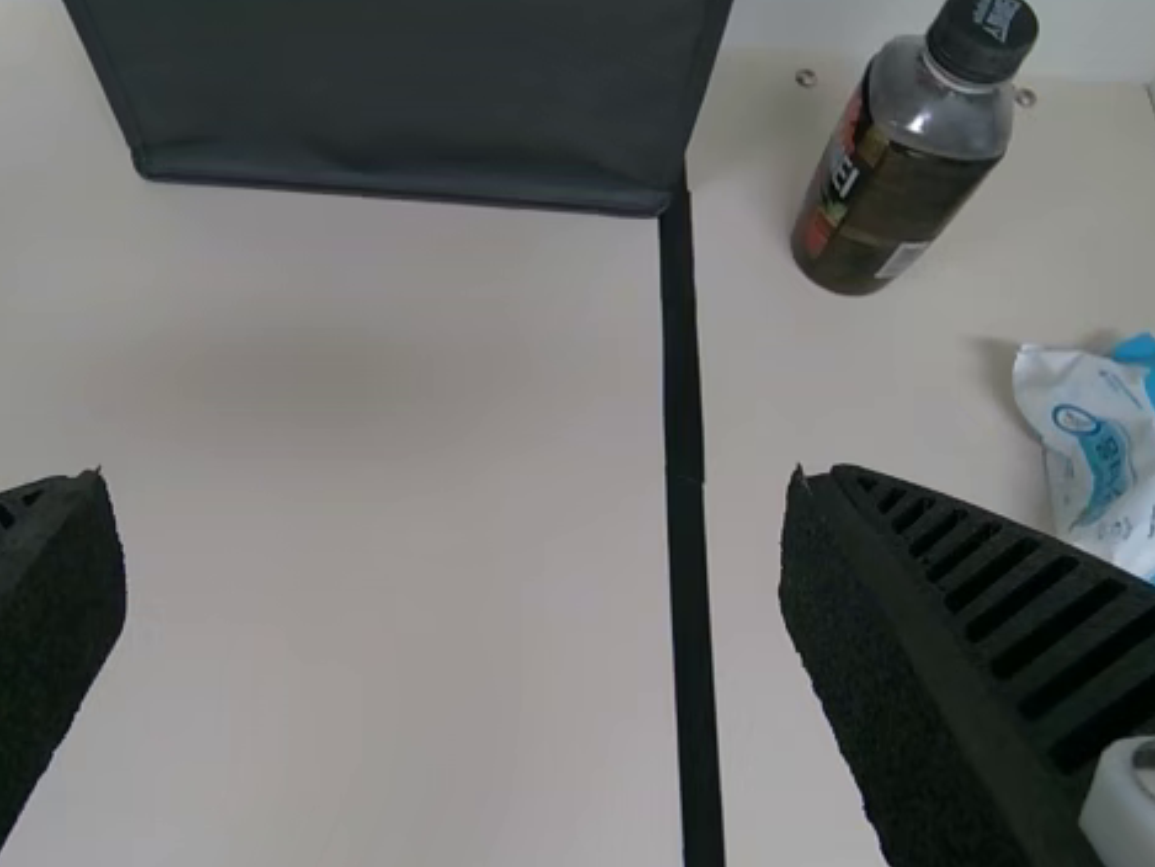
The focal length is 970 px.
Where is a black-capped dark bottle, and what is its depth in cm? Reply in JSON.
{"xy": [902, 168], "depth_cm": 43.1}
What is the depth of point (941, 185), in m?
0.435
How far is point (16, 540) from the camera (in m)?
0.094
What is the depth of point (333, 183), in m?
0.524
